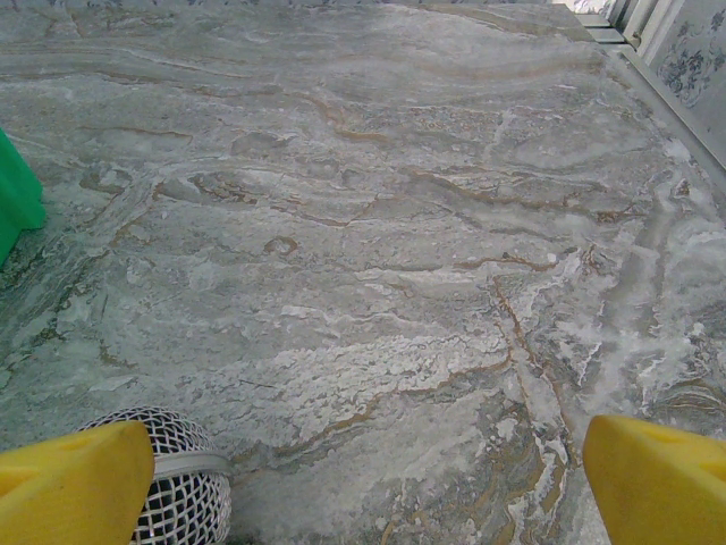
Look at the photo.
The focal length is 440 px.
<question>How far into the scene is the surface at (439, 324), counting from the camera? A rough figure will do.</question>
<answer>180 millimeters</answer>
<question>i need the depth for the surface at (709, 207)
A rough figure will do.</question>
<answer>226 millimeters</answer>
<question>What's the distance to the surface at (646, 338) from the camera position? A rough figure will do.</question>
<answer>178 millimeters</answer>
